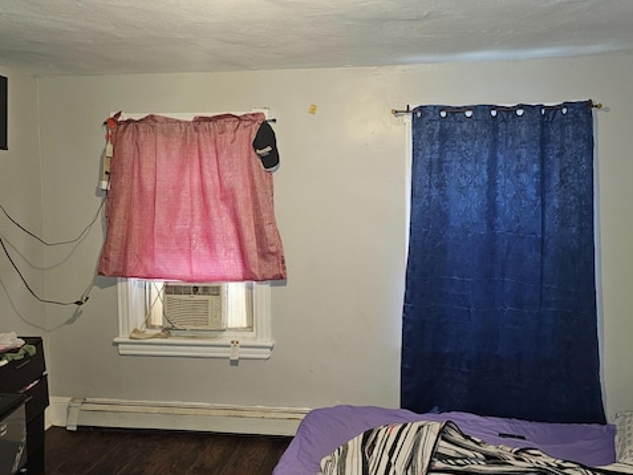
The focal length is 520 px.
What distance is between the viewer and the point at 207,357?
3.43 meters

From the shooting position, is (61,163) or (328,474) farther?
(61,163)

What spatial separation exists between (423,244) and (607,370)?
4.27 feet

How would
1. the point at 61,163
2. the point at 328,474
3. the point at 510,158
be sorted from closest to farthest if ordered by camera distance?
the point at 328,474 → the point at 510,158 → the point at 61,163

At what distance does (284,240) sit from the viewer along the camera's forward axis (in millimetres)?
3301

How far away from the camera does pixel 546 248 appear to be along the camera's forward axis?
115 inches

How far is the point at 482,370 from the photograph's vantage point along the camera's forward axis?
306 cm

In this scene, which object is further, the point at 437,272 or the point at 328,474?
the point at 437,272

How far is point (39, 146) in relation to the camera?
3.48m

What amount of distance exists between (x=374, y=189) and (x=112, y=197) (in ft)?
5.50

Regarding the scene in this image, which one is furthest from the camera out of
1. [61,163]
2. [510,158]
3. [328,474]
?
[61,163]

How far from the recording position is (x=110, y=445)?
3322mm

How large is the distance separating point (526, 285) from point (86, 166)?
2.87 m

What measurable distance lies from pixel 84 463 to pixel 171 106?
87.7 inches

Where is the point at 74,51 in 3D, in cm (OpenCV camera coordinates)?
(-128, -99, 274)

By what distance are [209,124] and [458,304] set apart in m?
1.88

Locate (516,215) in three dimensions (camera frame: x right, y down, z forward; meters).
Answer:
(1.15, -0.13, 2.93)

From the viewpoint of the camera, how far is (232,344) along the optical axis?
133 inches

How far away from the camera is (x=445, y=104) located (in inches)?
120

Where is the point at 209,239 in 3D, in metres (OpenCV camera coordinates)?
(-0.67, 0.01, 3.26)

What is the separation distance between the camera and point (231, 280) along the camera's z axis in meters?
3.28

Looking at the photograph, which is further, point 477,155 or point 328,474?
point 477,155

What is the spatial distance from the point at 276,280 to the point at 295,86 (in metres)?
1.23
